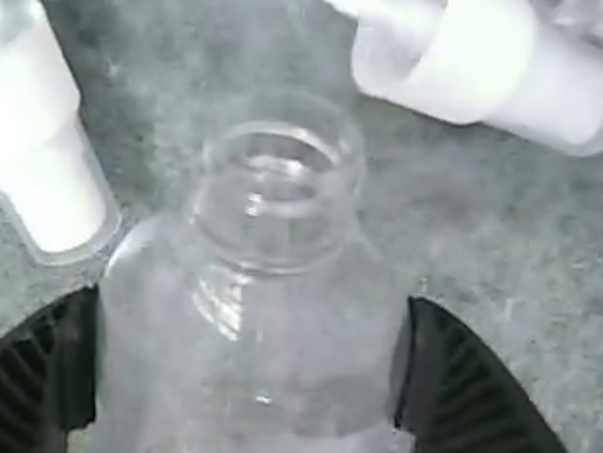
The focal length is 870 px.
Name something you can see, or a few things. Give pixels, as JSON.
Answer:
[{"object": "clear bottle", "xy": [267, 212]}]

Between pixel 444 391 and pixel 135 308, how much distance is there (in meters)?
0.043

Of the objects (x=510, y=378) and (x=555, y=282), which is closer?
(x=510, y=378)

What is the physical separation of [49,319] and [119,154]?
4.3 centimetres

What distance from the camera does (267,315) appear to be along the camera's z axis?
11.7 centimetres

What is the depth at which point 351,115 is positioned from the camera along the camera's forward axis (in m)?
0.155

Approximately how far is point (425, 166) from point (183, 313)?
0.063m

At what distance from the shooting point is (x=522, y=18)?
13.2 cm

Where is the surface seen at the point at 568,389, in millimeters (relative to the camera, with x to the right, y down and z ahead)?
(56, 34, 191)

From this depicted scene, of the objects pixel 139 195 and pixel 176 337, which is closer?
pixel 176 337

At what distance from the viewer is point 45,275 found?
172 mm

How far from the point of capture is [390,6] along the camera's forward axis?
5.21 inches

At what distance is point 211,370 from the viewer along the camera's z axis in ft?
0.382

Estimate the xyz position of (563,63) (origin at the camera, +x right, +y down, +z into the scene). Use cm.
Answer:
(4.1, -2.6, 13.9)

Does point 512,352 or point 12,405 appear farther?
point 512,352

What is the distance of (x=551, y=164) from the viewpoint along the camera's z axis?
16.3 centimetres

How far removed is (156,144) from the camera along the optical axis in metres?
0.156

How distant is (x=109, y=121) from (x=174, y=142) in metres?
0.012
